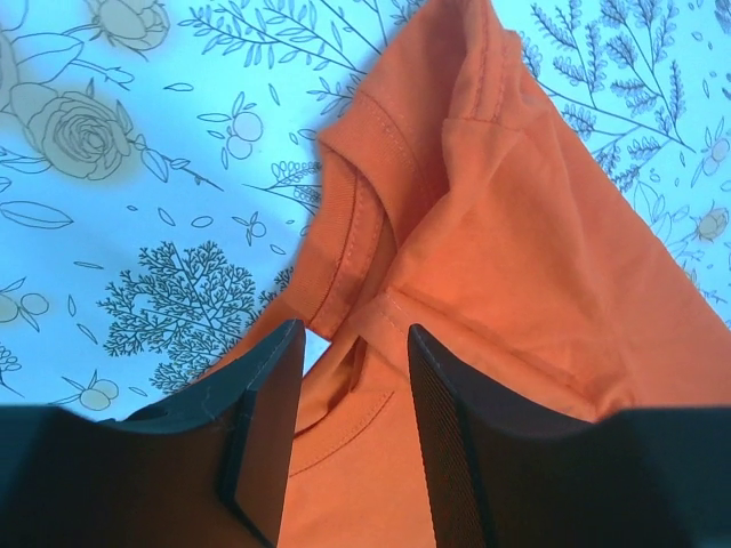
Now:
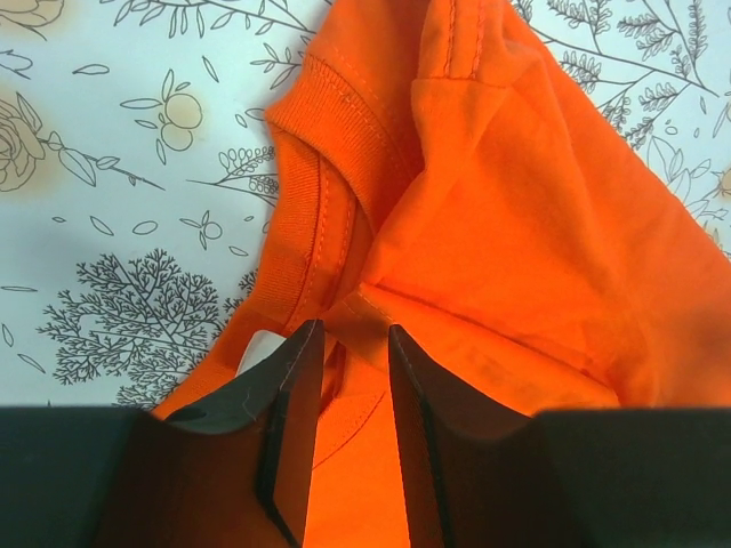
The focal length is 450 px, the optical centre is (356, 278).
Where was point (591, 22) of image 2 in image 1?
[588, 82]
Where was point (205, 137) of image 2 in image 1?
[262, 149]
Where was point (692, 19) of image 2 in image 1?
[673, 87]
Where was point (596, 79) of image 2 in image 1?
[592, 129]
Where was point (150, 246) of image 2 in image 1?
[204, 238]
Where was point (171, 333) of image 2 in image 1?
[211, 318]
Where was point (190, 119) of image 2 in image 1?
[252, 133]
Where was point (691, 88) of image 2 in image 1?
[672, 143]
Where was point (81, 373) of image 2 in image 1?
[127, 347]
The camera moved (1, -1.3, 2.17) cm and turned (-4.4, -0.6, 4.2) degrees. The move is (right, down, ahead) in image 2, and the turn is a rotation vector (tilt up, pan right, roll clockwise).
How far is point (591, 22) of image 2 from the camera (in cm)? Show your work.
In image 1: (588, 82)
Lens distortion: small
With the camera's turn undone = (588, 82) rotated by (4.4, 0.6, -4.2) degrees = (586, 20)
Parallax in x = 586 - 591 = -5 px, too small to triangulate
Depth ≈ 15.2 cm
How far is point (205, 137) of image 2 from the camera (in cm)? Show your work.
In image 1: (262, 149)
Lens distortion: small
With the camera's turn undone = (262, 149) rotated by (4.4, 0.6, -4.2) degrees = (254, 118)
Parallax in x = 254 - 205 = 49 px
Pixels from centre = 254 - 356 = -102 px
Depth = (focal length · move right - pixels from centre · move ahead) / parallax = (450 · 1 - (-102) · 2.17) / 49 = (450 - (-221.34)) / 49 = 671.34 / 49 = 13.7 cm
